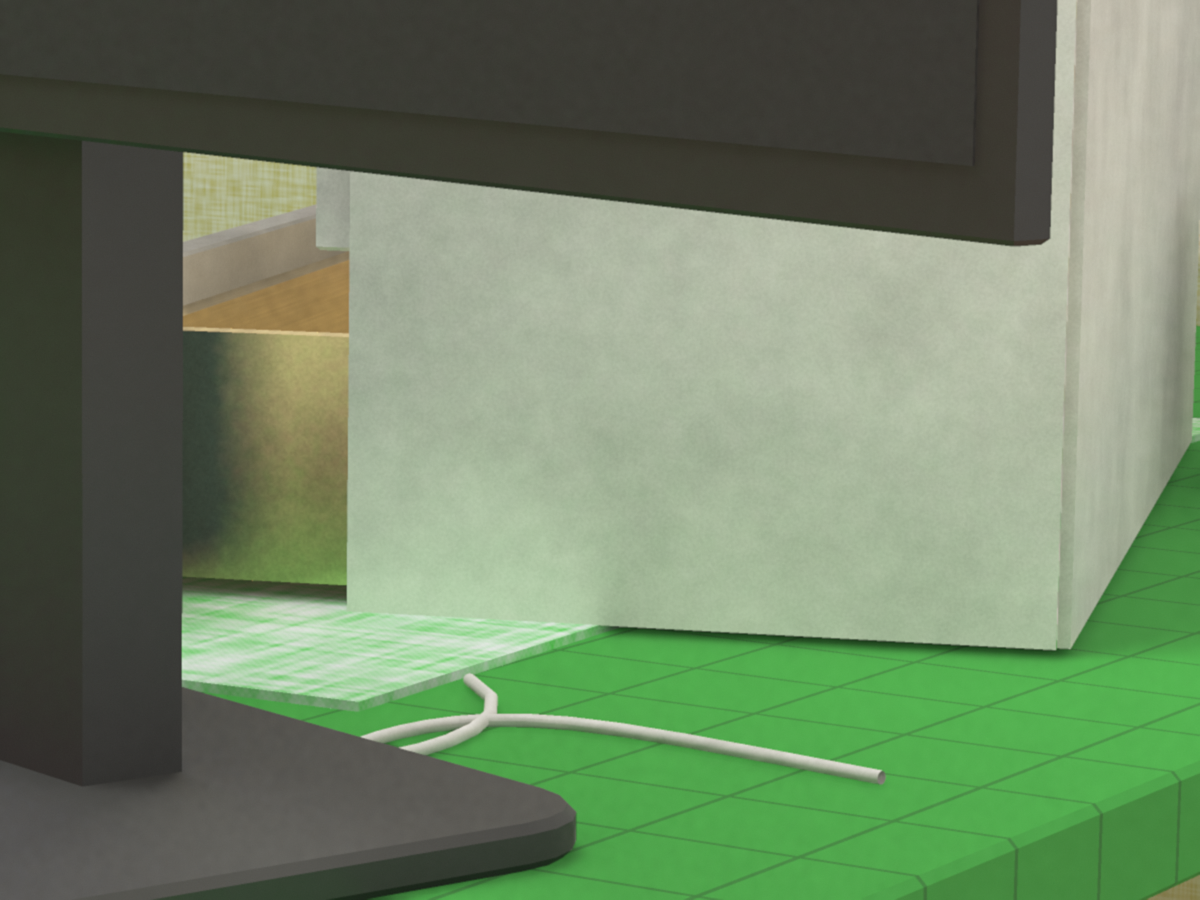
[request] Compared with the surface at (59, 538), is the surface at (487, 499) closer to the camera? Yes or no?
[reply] no
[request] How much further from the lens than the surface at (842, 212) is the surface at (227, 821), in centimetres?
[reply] 17.7 centimetres
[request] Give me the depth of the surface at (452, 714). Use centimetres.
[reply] 102.8 centimetres
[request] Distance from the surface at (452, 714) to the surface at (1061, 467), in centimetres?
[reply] 18.2 centimetres
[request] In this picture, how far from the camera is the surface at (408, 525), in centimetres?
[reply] 114.3 centimetres
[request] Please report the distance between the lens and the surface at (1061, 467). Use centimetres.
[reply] 110.4 centimetres
